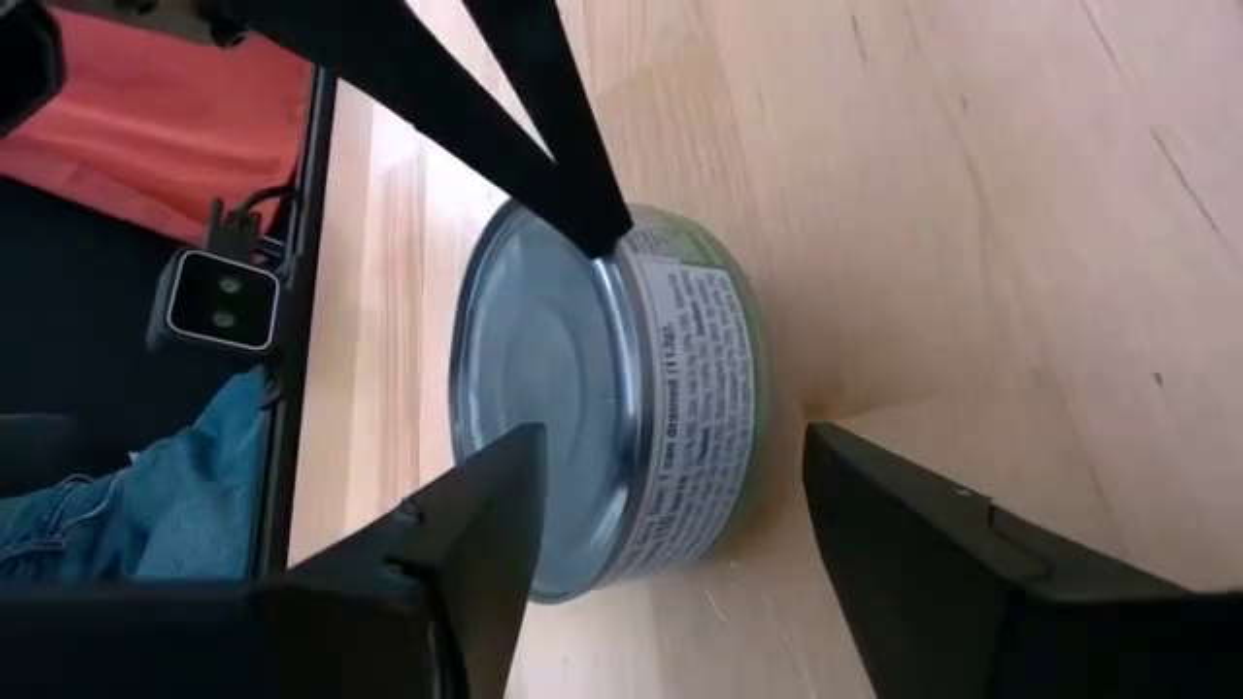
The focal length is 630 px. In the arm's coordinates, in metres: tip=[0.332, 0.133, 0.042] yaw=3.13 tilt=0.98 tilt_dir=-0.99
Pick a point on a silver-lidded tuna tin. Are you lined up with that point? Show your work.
Silver-lidded tuna tin: at (606, 346)
Spot straight below the gripper: (679, 455)
Gap right in the image ≈ -0.006 m
Gap up in the image ≈ 0.018 m
Image right, in the arm's axes = (cos(yaw), sin(yaw)) = (cos(3.13), sin(3.13)) = (-1.000, 0.012)
Image up, in the arm's axes = (-sin(yaw), cos(yaw)) = (-0.012, -1.000)
Move = gap right · image right + gap up · image up = -0.006 · (-1.000, 0.012) + 0.018 · (-0.012, -1.000) = (0.006, -0.018) m
Target = tip + move = (0.332, 0.133) + (0.006, -0.018) = (0.338, 0.115) m
Length of the move = √(0.006² + (-0.018)²) = 0.019 m
Lined up (within 0.02 m)? 0.019 < 0.02, so yes
